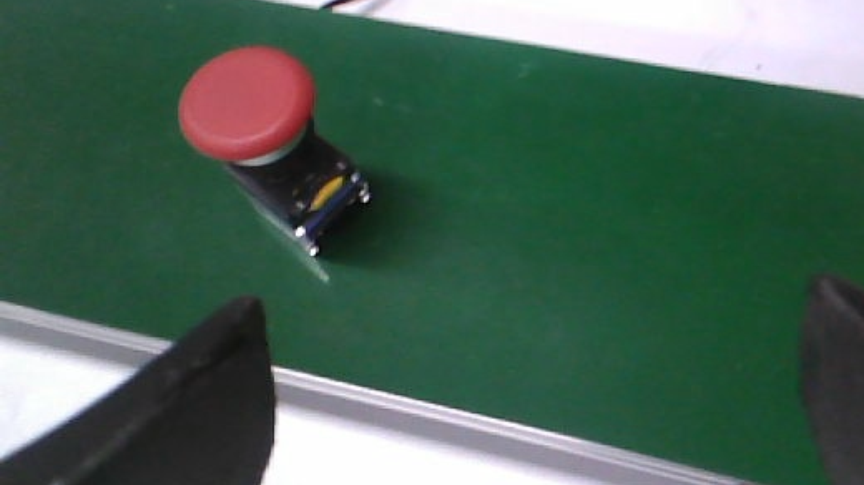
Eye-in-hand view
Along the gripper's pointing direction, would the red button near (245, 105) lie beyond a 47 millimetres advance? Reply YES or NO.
YES
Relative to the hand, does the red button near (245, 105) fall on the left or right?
Left for the red button near (245, 105).
